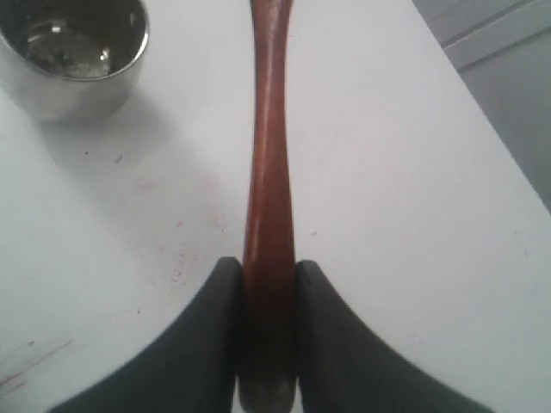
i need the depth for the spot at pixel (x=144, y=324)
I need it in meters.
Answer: 0.265m
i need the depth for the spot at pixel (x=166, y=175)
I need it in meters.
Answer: 0.291m
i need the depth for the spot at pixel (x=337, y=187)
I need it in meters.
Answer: 0.353m
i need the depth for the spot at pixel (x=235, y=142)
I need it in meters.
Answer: 0.320m
